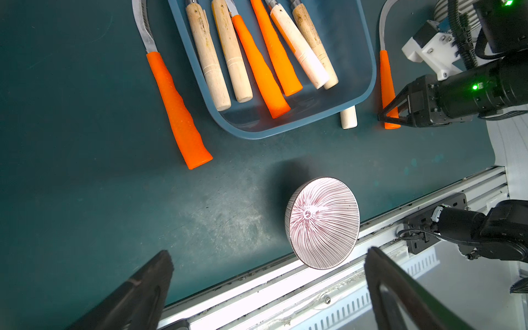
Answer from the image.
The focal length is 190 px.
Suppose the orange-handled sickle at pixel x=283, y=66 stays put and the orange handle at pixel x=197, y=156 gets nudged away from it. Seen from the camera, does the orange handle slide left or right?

left

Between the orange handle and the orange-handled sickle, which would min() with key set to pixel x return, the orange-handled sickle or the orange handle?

the orange handle

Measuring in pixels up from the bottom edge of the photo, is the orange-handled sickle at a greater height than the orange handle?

yes

